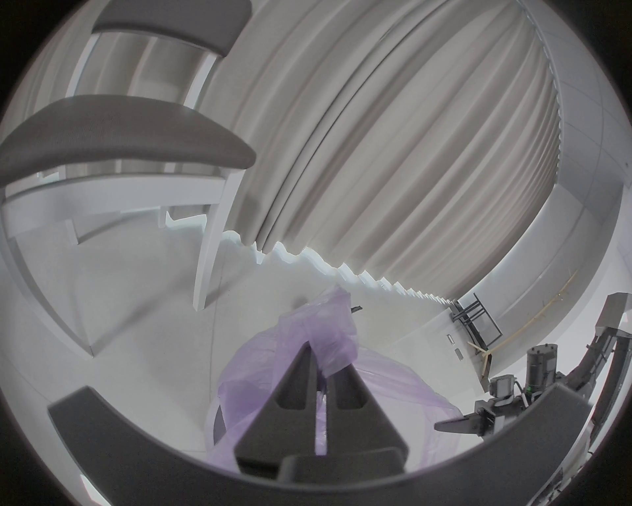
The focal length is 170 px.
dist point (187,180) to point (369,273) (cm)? 107.8 cm
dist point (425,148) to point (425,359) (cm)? 113.6 cm
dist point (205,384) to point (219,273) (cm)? 37.1 cm
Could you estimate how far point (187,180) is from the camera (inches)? 7.3 in
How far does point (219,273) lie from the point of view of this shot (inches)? 22.4 in
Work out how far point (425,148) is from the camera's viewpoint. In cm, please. 55.5 cm
